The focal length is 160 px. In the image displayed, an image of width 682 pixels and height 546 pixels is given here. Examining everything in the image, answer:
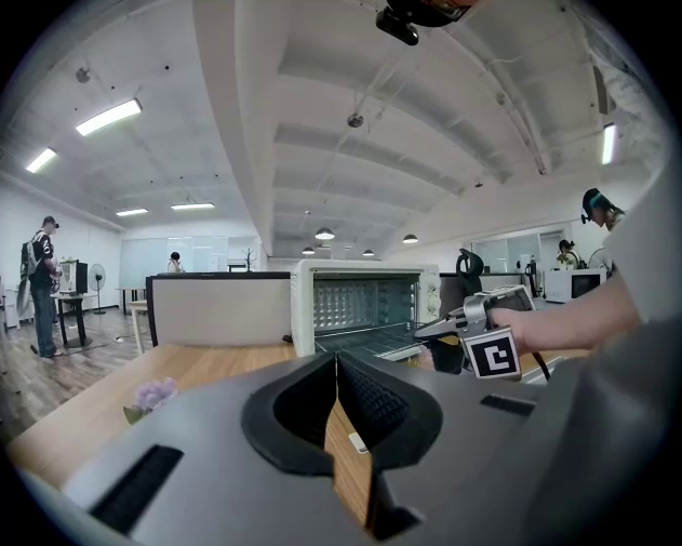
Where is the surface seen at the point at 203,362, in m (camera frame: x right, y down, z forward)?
(-0.376, 0.249, 0.331)

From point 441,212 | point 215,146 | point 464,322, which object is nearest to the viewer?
point 464,322

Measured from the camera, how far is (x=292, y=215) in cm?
514.5

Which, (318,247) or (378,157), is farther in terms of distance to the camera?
(318,247)

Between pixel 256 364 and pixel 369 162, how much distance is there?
13.422 feet

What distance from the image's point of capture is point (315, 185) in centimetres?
401.3

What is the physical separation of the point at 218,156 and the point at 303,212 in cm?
292.8

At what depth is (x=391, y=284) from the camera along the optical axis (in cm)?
56.3

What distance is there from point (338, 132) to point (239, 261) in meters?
4.030

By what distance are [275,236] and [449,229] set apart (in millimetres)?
6123

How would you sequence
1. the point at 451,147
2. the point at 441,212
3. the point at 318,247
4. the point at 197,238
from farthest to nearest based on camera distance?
the point at 318,247 → the point at 441,212 → the point at 197,238 → the point at 451,147

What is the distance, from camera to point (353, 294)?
0.623 metres

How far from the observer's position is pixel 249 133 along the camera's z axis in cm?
106.1

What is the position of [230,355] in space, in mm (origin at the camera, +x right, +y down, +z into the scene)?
(-333, 251, 404)

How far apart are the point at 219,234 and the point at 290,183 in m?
2.479

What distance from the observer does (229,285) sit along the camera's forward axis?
496 millimetres

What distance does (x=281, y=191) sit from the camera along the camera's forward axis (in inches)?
156.18

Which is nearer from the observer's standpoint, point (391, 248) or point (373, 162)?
point (373, 162)

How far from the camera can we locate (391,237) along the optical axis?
6644mm

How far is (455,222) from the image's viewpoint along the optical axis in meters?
4.545

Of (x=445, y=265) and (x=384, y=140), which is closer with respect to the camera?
(x=384, y=140)

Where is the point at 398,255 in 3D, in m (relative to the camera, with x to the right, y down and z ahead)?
(2.327, -0.703, 6.425)

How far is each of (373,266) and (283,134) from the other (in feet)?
11.357
